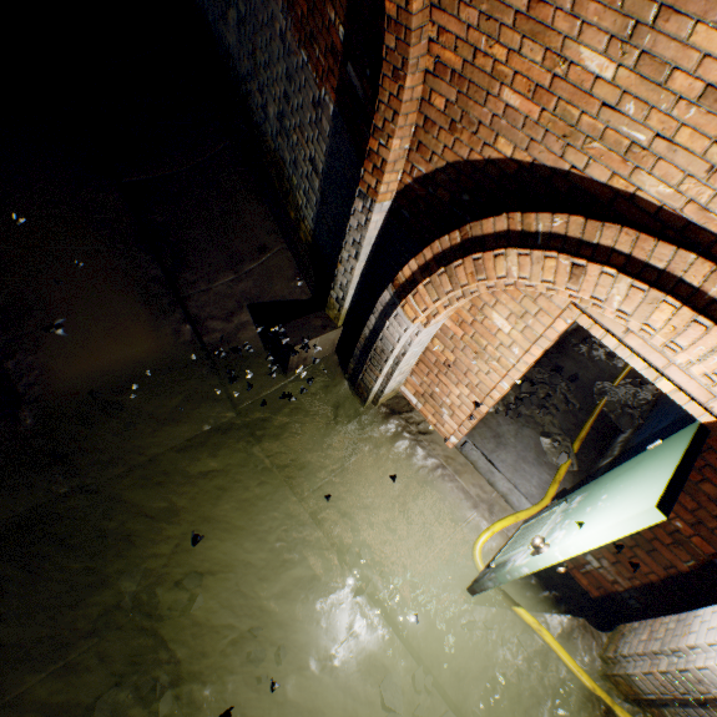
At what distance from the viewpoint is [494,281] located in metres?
2.84

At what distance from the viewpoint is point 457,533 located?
4035 mm

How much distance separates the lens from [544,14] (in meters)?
2.00

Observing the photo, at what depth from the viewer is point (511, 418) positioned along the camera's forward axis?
5094 mm

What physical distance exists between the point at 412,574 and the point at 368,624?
598mm

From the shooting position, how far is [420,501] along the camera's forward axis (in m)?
4.19

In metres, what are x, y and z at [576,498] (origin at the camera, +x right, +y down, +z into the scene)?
(1.87, 1.20, 3.33)

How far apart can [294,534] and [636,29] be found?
4.24 meters

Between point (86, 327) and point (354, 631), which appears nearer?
point (354, 631)

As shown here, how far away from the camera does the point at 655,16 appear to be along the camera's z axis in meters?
1.64

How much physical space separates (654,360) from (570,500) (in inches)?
56.1

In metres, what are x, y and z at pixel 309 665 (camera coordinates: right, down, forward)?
(-0.41, 2.59, 3.27)

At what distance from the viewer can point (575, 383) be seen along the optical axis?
19.5ft

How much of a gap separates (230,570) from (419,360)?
2775 millimetres

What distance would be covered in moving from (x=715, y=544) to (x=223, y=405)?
15.0ft

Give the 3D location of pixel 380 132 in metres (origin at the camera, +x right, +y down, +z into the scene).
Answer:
(0.18, -1.76, 3.21)

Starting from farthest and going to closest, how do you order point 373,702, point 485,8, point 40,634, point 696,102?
point 373,702, point 40,634, point 485,8, point 696,102

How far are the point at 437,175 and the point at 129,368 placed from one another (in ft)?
11.5

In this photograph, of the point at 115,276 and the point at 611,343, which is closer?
the point at 611,343

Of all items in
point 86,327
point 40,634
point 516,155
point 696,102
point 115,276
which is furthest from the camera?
point 115,276

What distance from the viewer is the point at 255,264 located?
4941 mm

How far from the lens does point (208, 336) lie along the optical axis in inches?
180
